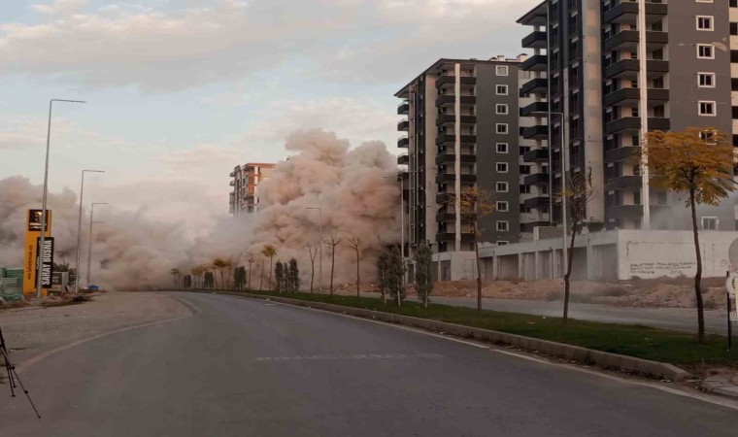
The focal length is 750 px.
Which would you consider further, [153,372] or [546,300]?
[546,300]

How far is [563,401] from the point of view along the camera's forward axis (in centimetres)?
841

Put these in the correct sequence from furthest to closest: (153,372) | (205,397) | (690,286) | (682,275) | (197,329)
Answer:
(682,275) > (690,286) > (197,329) > (153,372) > (205,397)

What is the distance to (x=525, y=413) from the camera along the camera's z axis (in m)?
7.67

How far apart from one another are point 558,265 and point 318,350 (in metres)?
48.4

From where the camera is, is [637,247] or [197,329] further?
[637,247]

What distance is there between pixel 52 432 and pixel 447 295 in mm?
51670

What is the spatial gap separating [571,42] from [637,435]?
64742 mm

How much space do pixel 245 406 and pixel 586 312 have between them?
2377 cm

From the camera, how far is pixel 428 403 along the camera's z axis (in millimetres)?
8281

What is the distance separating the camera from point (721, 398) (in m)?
8.63

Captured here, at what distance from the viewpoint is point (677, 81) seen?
60.8 meters

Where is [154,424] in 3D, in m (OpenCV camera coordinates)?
(-2.07, 2.00, 7.27)

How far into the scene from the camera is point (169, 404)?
8.43 metres

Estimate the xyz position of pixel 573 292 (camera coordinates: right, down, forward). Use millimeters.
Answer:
(12146, 4414, 44688)

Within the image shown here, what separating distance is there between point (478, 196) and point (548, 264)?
3907cm

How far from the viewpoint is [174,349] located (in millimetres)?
15047

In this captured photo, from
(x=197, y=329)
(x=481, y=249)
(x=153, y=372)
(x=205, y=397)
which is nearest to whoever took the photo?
(x=205, y=397)

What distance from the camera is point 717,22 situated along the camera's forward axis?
6138 centimetres

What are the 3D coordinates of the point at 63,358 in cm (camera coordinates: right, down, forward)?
(-548, 252, 1350)

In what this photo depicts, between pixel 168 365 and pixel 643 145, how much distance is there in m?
9.22

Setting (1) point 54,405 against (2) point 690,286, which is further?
(2) point 690,286

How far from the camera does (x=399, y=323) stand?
23.4 meters
